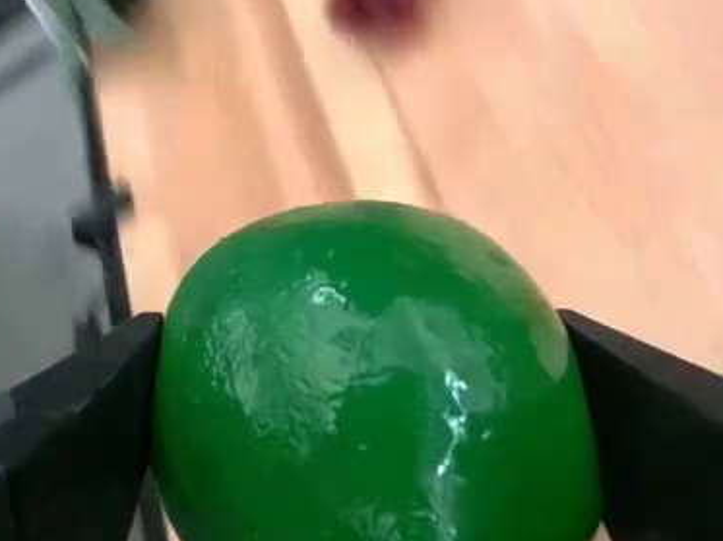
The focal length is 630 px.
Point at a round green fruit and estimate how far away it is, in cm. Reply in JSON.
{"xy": [377, 441], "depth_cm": 7.4}
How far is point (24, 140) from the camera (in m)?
2.007
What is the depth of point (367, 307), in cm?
7.9
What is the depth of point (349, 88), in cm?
42.5
